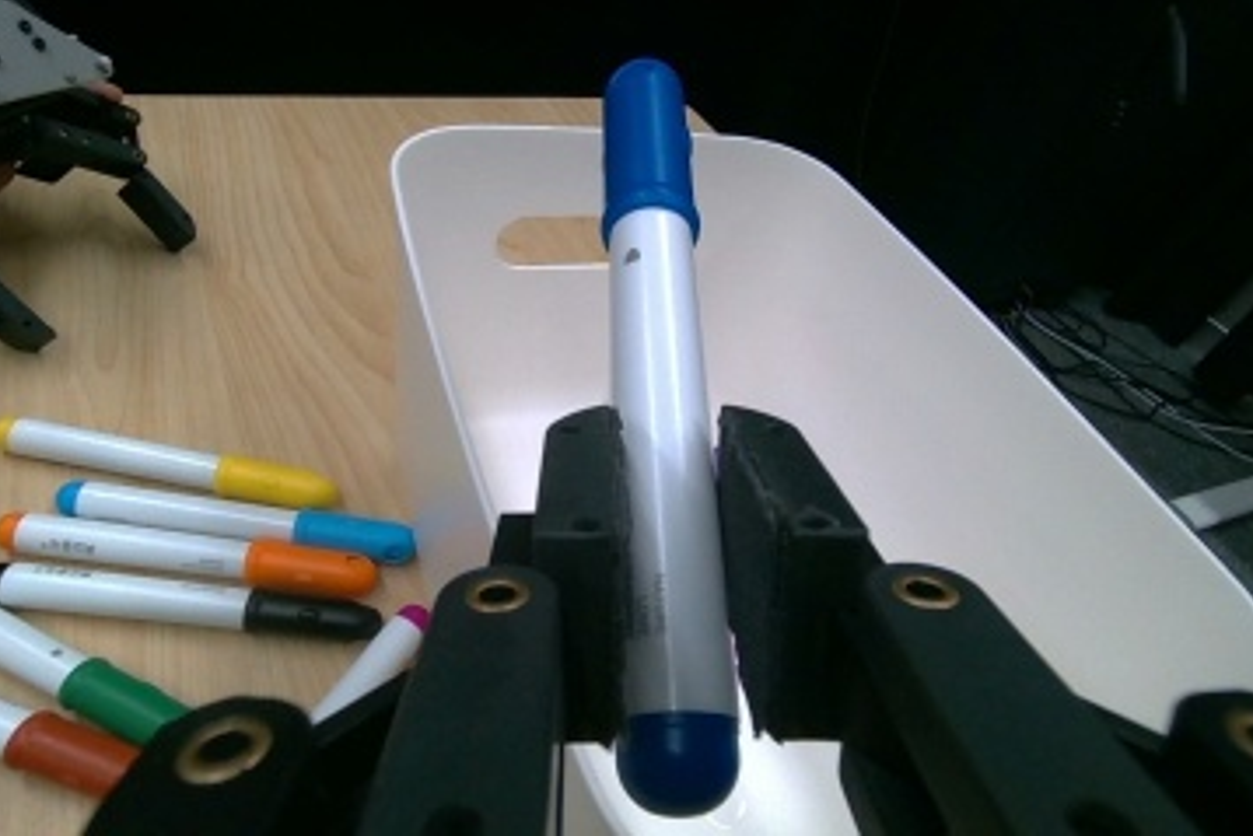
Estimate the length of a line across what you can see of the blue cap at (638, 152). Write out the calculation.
Real size: about 1.8 cm
Edges: (607, 152), (691, 152)
Apparent size = 691 - 607 = 84 px
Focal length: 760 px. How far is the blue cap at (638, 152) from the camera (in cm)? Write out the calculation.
Depth = focal length * real size / apparent size = 760 * 1.8 / 84 = 16.3 cm
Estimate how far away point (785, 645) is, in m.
0.075
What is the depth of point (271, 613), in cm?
27.1
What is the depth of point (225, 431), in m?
0.338
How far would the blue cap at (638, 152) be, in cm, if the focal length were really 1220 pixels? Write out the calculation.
Depth = focal length * real size / apparent size = 1220 * 1.8 / 84 = 26.1 cm
